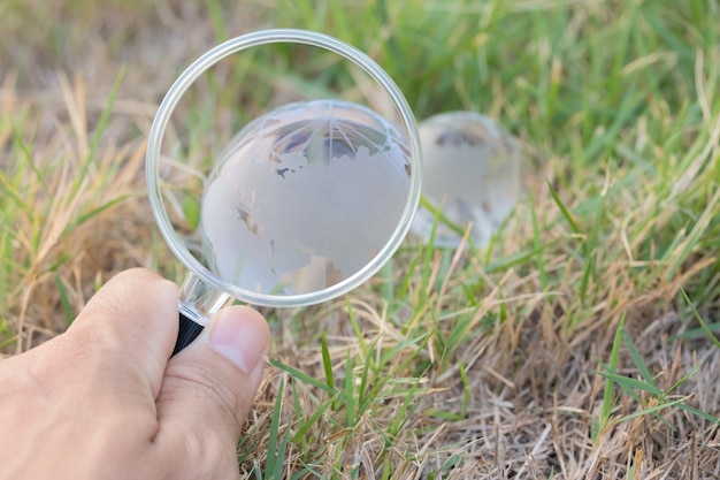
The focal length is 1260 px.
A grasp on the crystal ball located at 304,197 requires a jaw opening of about 5.2 cm.
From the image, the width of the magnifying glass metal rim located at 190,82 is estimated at 6.2 cm.
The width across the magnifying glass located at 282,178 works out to 6.3 cm.
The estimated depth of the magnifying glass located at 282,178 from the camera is 28.5 cm.
